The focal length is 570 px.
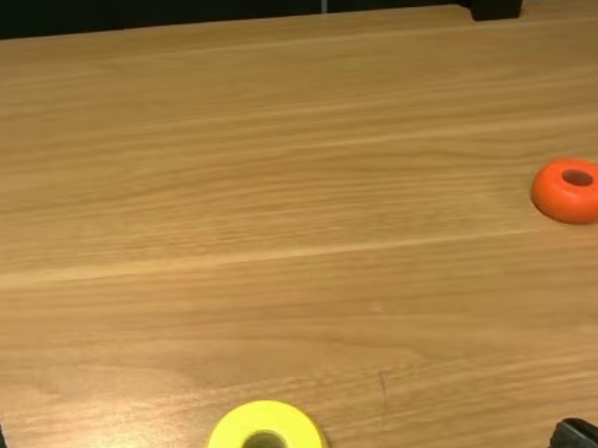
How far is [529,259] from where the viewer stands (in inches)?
12.12

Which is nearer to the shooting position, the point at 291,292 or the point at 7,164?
the point at 291,292

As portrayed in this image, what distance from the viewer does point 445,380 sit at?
248 millimetres

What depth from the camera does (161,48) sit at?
0.533m

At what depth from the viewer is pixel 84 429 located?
0.228 meters

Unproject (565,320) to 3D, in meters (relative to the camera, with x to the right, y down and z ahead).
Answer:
(0.128, 0.046, 0.275)

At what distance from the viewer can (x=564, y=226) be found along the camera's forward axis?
1.079 feet

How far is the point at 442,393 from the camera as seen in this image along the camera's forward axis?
0.243 metres

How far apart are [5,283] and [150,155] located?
13.7cm

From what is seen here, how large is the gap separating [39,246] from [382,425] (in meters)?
0.216

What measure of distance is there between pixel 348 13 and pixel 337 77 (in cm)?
15.1

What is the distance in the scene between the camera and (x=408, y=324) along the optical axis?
0.898 ft

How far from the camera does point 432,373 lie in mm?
251

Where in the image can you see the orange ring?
(574, 208)

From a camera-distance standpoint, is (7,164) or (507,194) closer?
(507,194)

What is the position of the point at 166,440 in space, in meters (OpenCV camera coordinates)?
(-0.055, 0.089, 0.226)

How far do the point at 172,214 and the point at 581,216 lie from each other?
0.234 metres

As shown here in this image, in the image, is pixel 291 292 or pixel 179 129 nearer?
pixel 291 292
